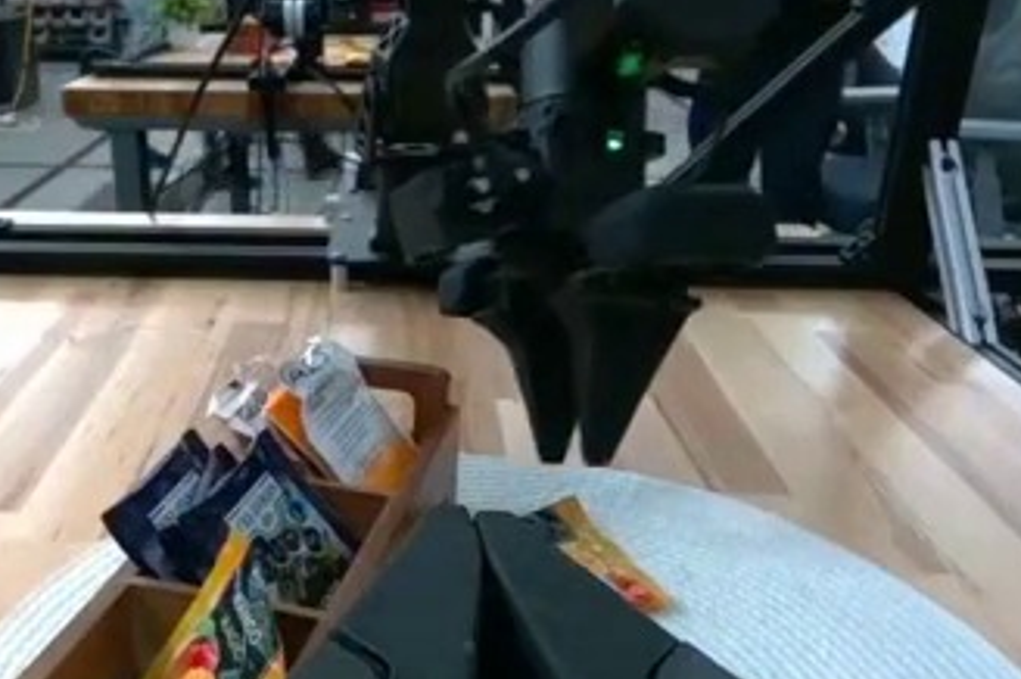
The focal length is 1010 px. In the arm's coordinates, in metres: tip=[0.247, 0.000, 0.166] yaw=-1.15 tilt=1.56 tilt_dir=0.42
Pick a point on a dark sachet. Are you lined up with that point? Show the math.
Dark sachet: pixel (163, 493)
Where the gripper would land if it went straight down: below the picture
Error right in the picture ≈ -0.087 m
Error up in the picture ≈ 0.200 m
Picture right, in the arm's axes = (cos(yaw), sin(yaw)) = (cos(-1.15), sin(-1.15)) = (0.408, -0.913)
Picture up, in the arm's axes = (-sin(yaw), cos(yaw)) = (0.913, 0.408)
Move = error right × picture right + error up × picture up = -0.087 × (0.408, -0.913) + 0.200 × (0.913, 0.408) = (0.147, 0.161) m
Target = tip + move = (0.247, 0.000) + (0.147, 0.161) = (0.394, 0.161) m
Length of the move = √(0.147² + 0.161²) = 0.218 m
Lined up (within 0.02 m)? 0.218 ≥ 0.02, so no
